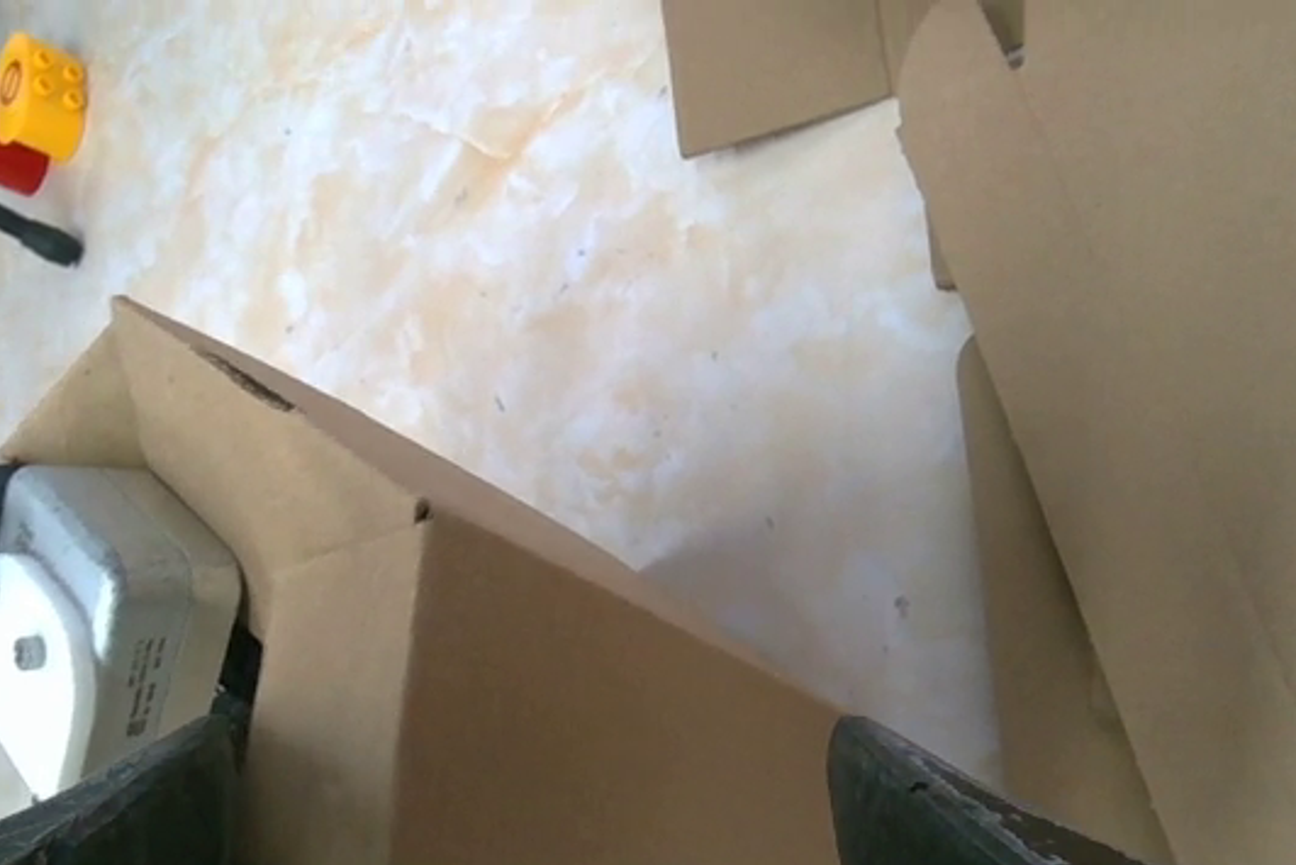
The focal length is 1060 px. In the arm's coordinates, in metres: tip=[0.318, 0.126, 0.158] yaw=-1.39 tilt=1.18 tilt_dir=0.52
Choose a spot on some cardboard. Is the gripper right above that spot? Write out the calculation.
Cardboard: at (1260, 205)
Spot straight below the gripper: (898, 758)
Gap right in the picture ≈ 0.087 m
Gap up in the picture ≈ 0.112 m
Picture right, in the arm's axes = (cos(yaw), sin(yaw)) = (cos(-1.39), sin(-1.39)) = (0.180, -0.984)
Picture up, in the arm's axes = (-sin(yaw), cos(yaw)) = (0.984, 0.180)
Move = gap right · picture right + gap up · picture up = 0.087 · (0.180, -0.984) + 0.112 · (0.984, 0.180) = (0.126, -0.065) m
Target = tip + move = (0.318, 0.126) + (0.126, -0.065) = (0.444, 0.061) m
Length of the move = √(0.126² + (-0.065)²) = 0.142 m
Lined up (within 0.02 m)? 0.142 ≥ 0.02, so no
